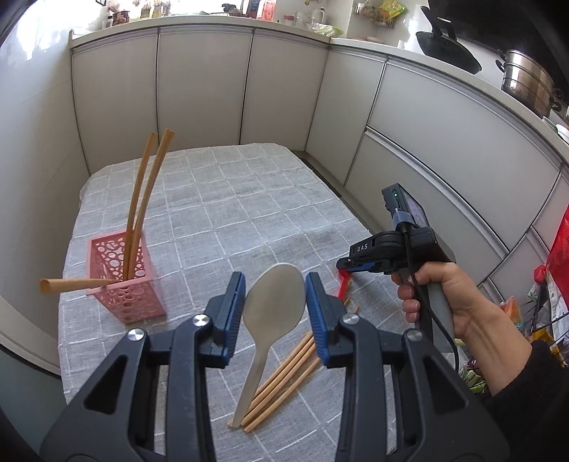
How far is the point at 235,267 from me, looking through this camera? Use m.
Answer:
~0.306 m.
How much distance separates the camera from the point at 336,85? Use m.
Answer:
~0.816 m.
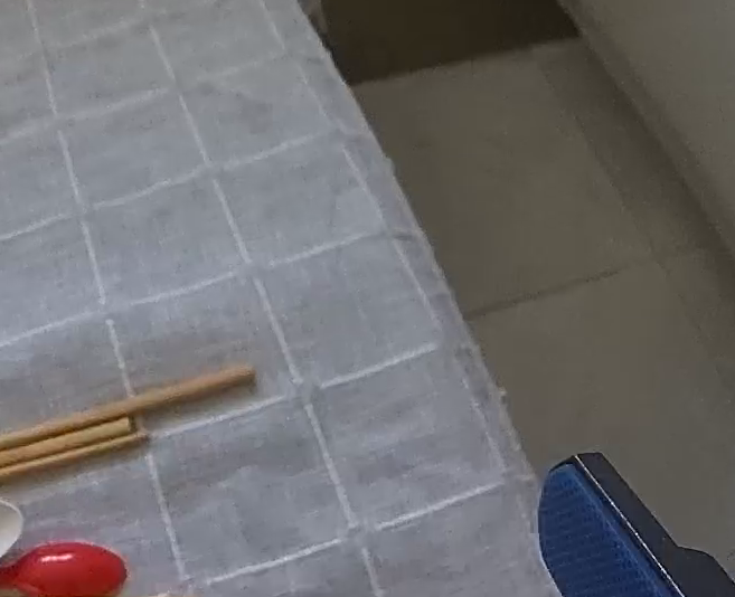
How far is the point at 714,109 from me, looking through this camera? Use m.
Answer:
~0.639 m.
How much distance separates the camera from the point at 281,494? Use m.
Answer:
~0.301 m.
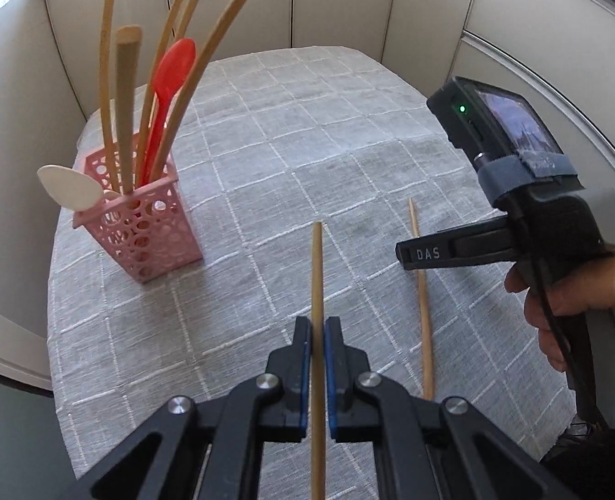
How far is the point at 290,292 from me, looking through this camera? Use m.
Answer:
~0.211 m.
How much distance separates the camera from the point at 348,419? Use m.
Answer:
~0.065 m.
